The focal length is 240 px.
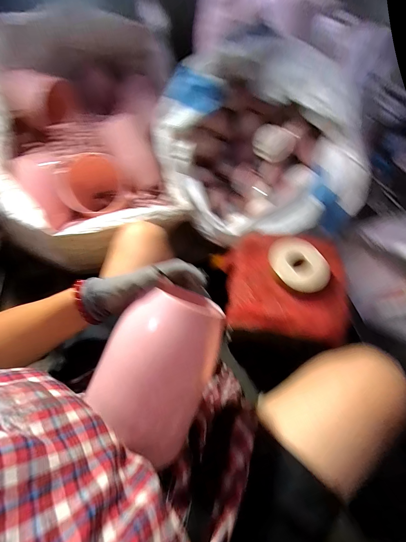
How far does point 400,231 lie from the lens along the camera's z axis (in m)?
0.718

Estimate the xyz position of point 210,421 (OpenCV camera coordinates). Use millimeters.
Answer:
(11, 220, 356)

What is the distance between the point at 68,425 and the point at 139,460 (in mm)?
77

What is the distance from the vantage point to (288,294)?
1.555 feet

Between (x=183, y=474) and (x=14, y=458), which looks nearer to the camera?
(x=14, y=458)

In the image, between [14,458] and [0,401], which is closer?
[14,458]

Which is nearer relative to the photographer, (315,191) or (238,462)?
(238,462)

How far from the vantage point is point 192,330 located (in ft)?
0.876

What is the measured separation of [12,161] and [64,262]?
283 millimetres

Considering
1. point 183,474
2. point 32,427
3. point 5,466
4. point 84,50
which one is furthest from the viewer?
point 84,50

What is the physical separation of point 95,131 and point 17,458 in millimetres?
883

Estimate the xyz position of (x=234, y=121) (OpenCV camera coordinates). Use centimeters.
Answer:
(8.6, -40.3, 65.6)

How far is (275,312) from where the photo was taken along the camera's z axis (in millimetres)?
468

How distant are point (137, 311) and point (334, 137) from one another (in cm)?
56.4

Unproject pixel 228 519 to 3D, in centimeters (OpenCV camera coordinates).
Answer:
(2.8, 26.8, 26.2)

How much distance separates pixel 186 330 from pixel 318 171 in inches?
21.02

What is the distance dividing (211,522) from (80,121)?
1.019 m

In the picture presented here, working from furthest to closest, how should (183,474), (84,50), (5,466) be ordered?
(84,50), (183,474), (5,466)

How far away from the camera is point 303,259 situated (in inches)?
18.67

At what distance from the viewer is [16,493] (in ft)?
0.483

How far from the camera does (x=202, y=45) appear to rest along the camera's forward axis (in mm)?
1135

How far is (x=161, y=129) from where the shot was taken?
23.49 inches

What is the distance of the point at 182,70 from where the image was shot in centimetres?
54.1
